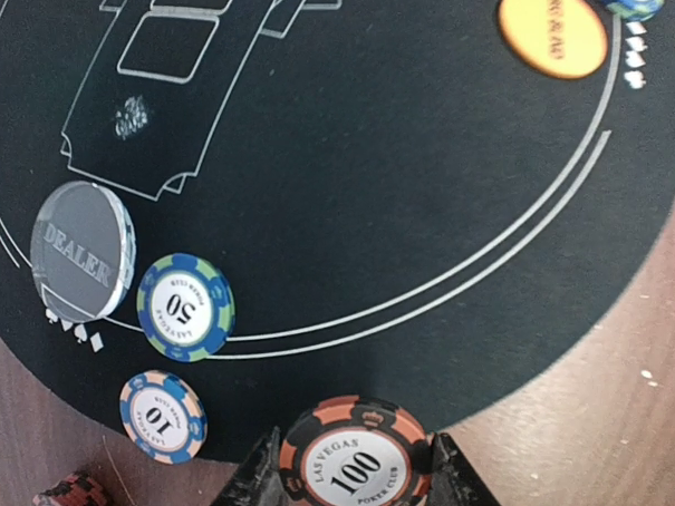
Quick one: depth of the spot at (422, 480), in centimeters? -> Around 8.2 centimeters.
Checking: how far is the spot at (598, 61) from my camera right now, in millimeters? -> The spot at (598, 61) sits about 117 millimeters away.
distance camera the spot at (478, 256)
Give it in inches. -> The spot at (478, 256) sits about 4.9 inches away.
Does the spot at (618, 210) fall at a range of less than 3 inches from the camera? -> No
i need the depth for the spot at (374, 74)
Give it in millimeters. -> Somewhere near 129 millimeters.
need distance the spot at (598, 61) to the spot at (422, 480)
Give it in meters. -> roughly 0.168 meters
